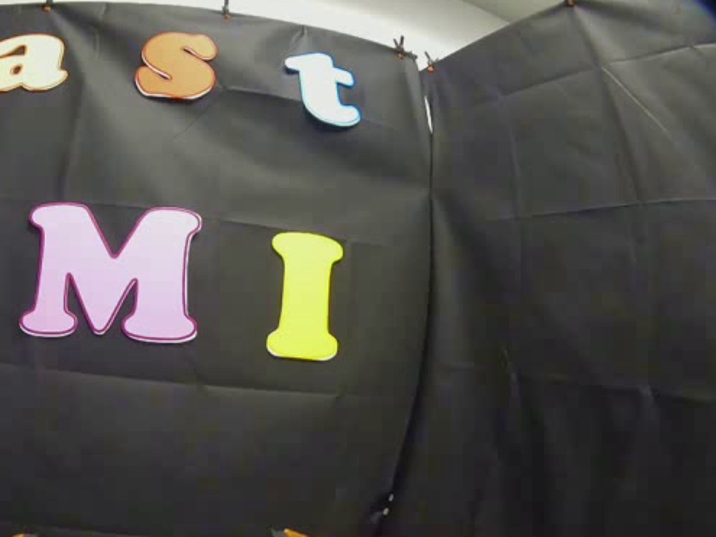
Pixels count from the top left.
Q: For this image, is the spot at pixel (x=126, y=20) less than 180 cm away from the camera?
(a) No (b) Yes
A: b
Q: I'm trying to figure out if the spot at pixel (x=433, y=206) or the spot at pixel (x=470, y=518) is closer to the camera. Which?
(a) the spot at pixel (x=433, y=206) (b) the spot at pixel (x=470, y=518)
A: b
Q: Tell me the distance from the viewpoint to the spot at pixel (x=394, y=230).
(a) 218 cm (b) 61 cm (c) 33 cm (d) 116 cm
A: d
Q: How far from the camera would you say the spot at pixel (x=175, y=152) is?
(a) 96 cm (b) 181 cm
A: a
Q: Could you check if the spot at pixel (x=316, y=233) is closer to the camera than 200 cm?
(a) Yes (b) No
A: a
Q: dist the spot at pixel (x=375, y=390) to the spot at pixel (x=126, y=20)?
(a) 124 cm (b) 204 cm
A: a
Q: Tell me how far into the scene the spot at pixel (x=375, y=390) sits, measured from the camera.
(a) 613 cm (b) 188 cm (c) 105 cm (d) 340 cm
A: c
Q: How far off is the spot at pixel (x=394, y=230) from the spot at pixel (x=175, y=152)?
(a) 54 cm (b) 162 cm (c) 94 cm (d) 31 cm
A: a
